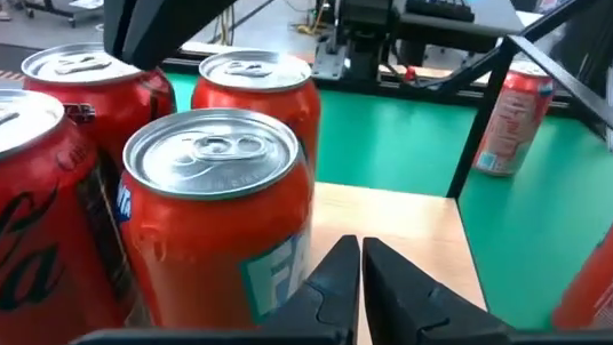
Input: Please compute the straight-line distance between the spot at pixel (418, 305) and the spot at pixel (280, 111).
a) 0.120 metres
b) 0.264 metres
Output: a) 0.120 metres
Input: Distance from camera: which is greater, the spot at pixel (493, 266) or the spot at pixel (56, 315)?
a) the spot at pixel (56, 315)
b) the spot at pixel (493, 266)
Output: b) the spot at pixel (493, 266)
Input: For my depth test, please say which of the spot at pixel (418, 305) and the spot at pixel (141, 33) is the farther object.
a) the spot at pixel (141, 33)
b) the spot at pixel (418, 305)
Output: a) the spot at pixel (141, 33)
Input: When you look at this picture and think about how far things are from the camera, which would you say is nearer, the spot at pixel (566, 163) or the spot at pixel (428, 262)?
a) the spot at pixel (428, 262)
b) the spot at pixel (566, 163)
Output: a) the spot at pixel (428, 262)
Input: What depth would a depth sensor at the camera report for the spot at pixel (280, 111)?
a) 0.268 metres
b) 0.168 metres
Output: b) 0.168 metres
